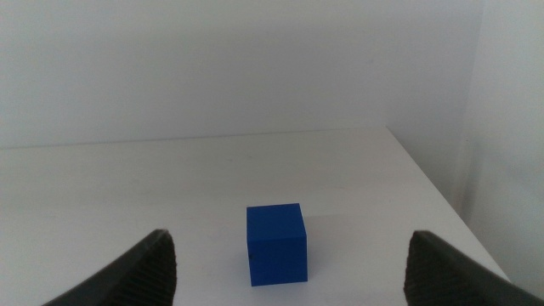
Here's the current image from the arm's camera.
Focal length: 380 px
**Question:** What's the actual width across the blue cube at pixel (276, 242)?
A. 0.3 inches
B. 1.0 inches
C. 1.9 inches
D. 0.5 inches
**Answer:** C

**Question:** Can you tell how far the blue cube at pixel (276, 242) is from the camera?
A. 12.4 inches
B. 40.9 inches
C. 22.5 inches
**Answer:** A

